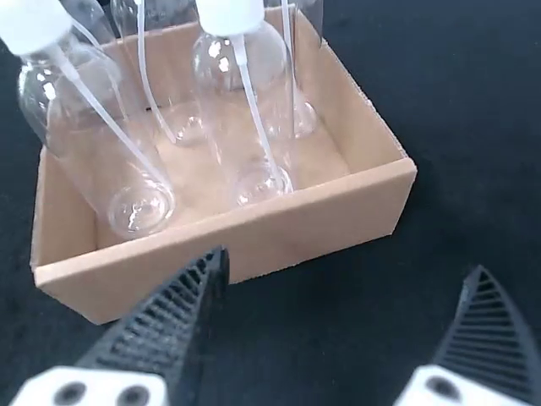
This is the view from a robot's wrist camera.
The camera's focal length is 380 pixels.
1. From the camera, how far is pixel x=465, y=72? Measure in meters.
0.244
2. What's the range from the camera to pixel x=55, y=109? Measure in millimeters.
147
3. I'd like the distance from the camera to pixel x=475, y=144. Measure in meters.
0.213
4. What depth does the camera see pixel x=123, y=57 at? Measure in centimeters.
21.7
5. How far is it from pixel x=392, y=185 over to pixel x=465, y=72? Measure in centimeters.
13.7
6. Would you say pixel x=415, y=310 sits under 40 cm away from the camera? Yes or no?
yes
